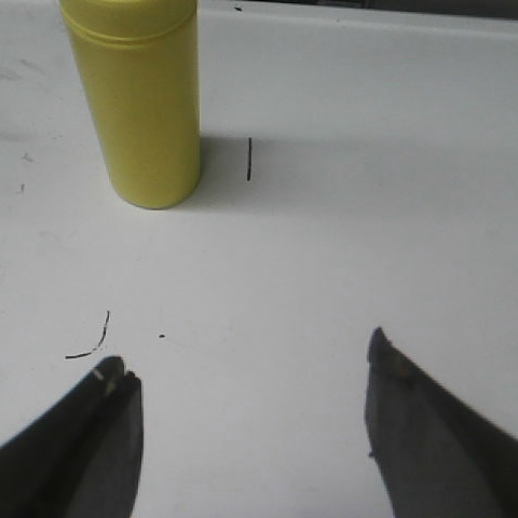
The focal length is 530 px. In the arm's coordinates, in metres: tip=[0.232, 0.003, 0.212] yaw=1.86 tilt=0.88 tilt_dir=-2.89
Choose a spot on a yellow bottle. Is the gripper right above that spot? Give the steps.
Yellow bottle: pixel (134, 45)
Spot straight below the gripper: (241, 487)
Offset right in the picture ≈ -0.046 m
Offset up in the picture ≈ 0.163 m
Picture right, in the arm's axes = (cos(yaw), sin(yaw)) = (cos(1.86), sin(1.86)) = (-0.285, 0.958)
Picture up, in the arm's axes = (-sin(yaw), cos(yaw)) = (-0.958, -0.285)
Move = offset right × picture right + offset up × picture up = -0.046 × (-0.285, 0.958) + 0.163 × (-0.958, -0.285) = (-0.143, -0.091) m
Target = tip + move = (0.232, 0.003) + (-0.143, -0.091) = (0.089, -0.088) m
Distance to move = √((-0.143)² + (-0.091)²) = 0.169 m
Lined up (within 0.02 m)? 0.169 ≥ 0.02, so no
